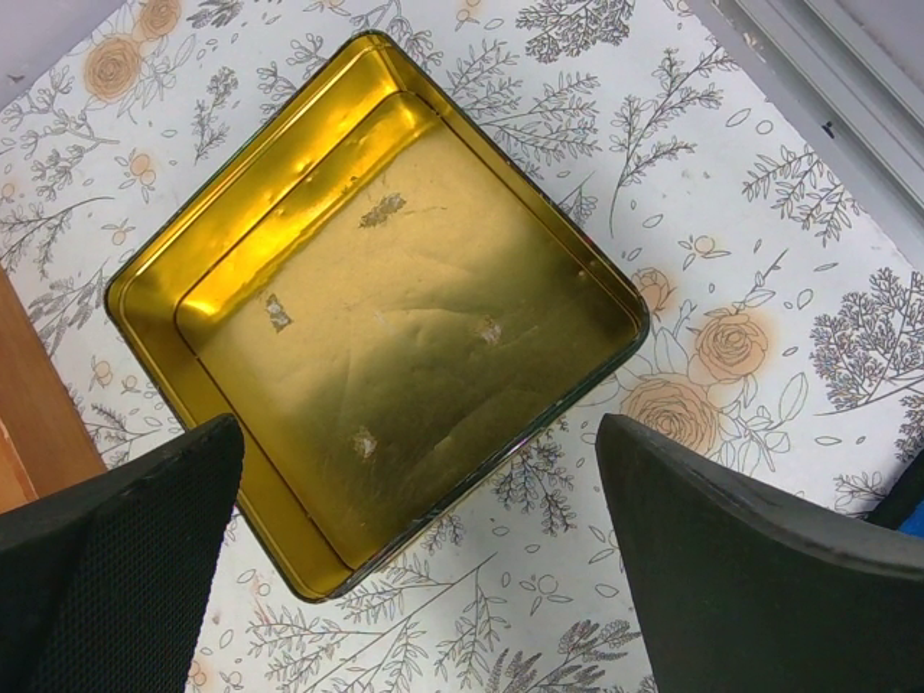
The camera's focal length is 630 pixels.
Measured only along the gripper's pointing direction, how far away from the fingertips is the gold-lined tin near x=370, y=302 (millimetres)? Roughly 126 mm.
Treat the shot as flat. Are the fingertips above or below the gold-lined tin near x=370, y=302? Below.
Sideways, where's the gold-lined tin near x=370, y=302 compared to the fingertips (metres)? Left: 0.025 m.
